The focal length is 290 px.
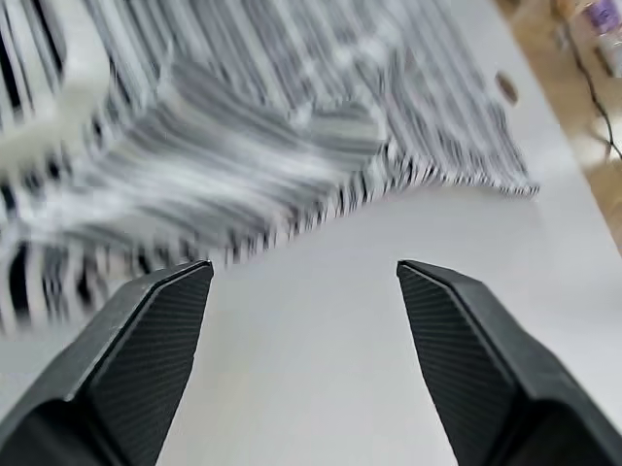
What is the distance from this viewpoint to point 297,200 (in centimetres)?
16.5

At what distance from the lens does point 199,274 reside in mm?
93

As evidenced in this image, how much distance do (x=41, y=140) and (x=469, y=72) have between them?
0.38 metres

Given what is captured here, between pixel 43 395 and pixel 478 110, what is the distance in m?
0.38

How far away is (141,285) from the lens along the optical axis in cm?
7.2

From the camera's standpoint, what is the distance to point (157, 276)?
7.8 centimetres

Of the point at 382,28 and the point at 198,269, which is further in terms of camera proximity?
the point at 382,28

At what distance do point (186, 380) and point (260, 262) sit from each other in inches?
2.83

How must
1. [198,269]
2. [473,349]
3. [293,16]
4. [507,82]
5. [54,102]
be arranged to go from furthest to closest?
[507,82] → [293,16] → [54,102] → [198,269] → [473,349]

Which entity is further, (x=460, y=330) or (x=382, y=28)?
(x=382, y=28)

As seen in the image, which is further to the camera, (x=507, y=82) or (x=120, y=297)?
(x=507, y=82)

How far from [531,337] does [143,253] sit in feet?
0.42

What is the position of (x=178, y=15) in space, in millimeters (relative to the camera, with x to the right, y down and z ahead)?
(-73, -132, 164)

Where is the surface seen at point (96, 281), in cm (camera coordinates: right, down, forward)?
(-8.0, 1.1, 11.1)

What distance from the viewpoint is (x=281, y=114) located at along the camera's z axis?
179 millimetres

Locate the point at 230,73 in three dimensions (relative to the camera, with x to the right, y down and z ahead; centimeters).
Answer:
(-4.5, -10.2, 17.0)

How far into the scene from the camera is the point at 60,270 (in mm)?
106

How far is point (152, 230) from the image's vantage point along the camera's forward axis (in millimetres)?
124

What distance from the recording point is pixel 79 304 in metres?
0.11

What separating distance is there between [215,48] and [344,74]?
93 mm

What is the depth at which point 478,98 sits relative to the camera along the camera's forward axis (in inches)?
12.29

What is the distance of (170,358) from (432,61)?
0.34 m

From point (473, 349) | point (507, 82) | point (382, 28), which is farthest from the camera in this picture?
point (507, 82)
